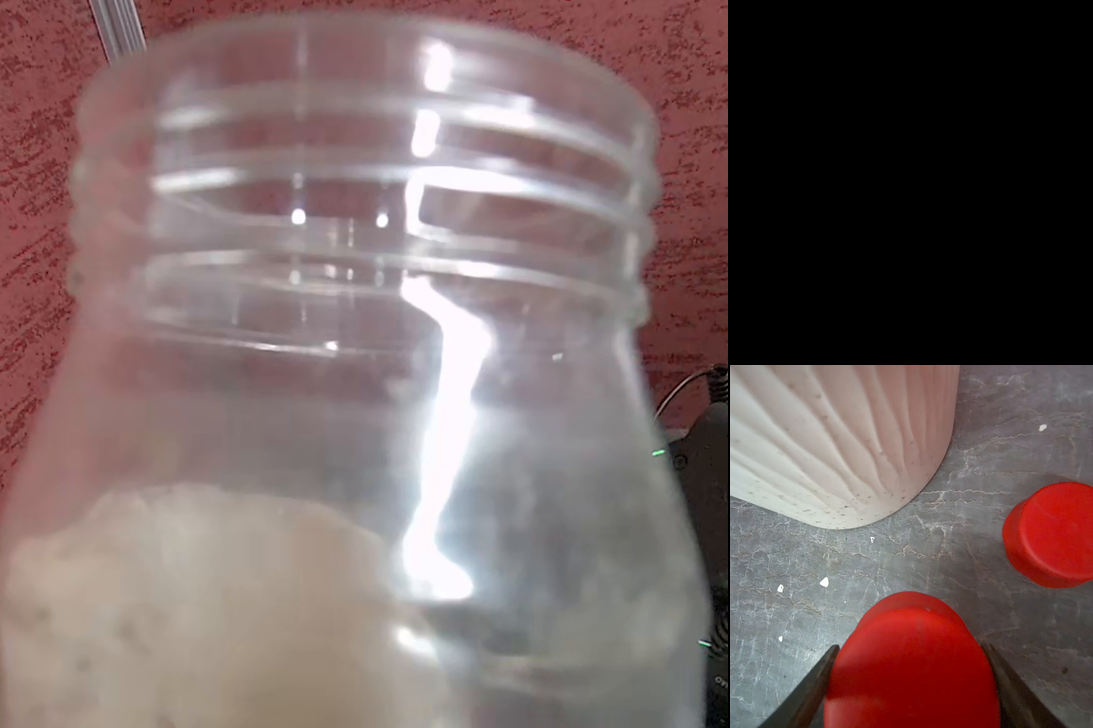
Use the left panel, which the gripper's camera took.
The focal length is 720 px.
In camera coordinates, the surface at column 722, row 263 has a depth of 77.0 cm.
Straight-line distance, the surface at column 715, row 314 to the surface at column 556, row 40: 31.1 cm.
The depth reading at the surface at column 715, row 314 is 79.4 cm.
